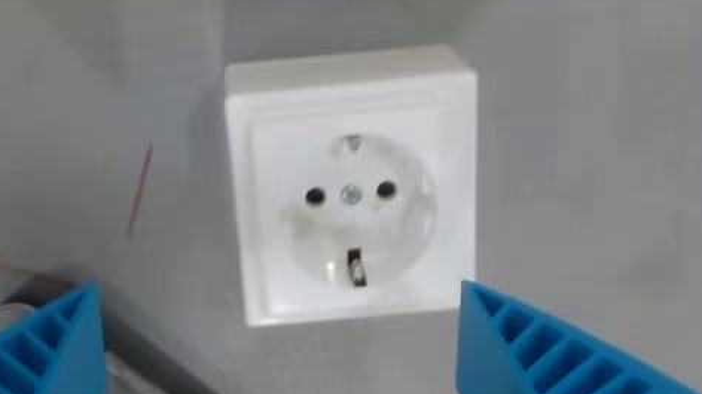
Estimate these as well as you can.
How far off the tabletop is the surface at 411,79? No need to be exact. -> 0.05 metres
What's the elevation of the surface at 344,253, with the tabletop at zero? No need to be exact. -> 0.03 metres
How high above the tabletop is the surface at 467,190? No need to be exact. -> 0.05 metres
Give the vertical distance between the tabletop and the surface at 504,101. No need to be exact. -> 0.00 metres
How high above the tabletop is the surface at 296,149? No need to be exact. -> 0.05 metres
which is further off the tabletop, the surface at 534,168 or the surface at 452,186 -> the surface at 452,186
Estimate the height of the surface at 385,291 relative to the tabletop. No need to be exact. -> 0.05 metres
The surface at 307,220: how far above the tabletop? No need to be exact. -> 0.03 metres
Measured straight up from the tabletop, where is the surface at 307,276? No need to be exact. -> 0.05 metres
